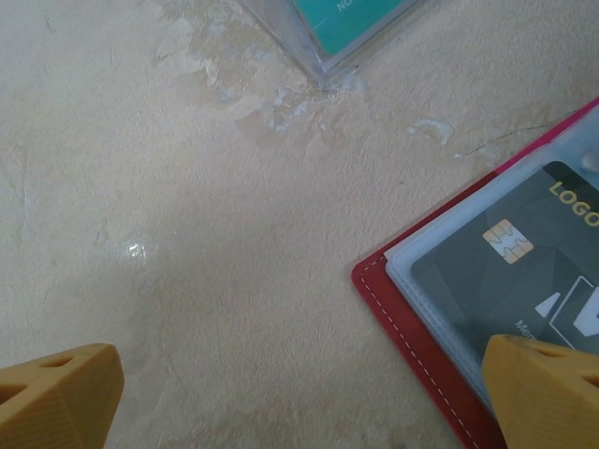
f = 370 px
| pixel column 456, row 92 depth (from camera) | 13.0cm. |
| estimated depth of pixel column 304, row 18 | 13.2cm. |
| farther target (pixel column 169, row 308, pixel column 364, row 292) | Pixel column 169, row 308. |
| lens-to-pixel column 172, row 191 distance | 15.7cm. |
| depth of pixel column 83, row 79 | 19.6cm. |
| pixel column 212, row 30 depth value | 17.6cm. |
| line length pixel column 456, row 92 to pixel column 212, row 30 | 11.7cm. |
